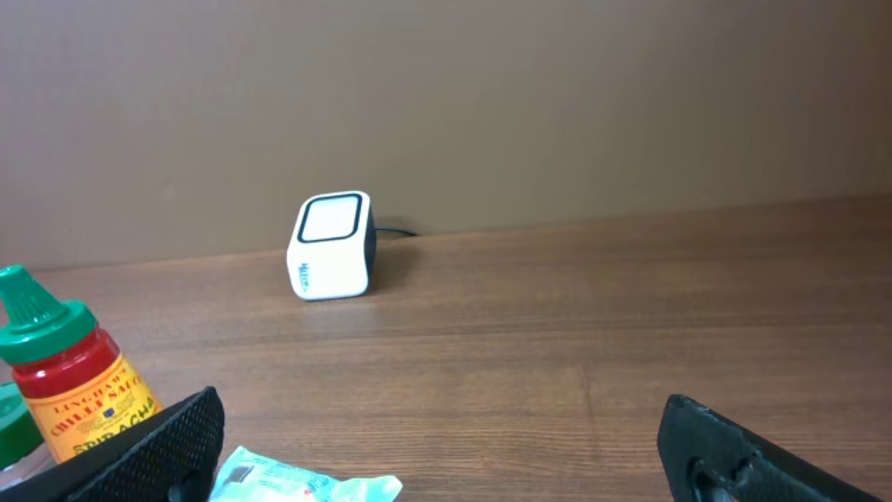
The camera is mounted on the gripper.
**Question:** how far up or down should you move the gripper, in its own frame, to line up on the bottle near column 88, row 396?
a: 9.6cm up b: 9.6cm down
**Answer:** b: 9.6cm down

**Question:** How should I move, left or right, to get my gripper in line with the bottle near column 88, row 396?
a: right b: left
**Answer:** b: left

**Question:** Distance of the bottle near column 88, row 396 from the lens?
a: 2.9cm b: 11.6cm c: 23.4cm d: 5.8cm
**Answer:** c: 23.4cm

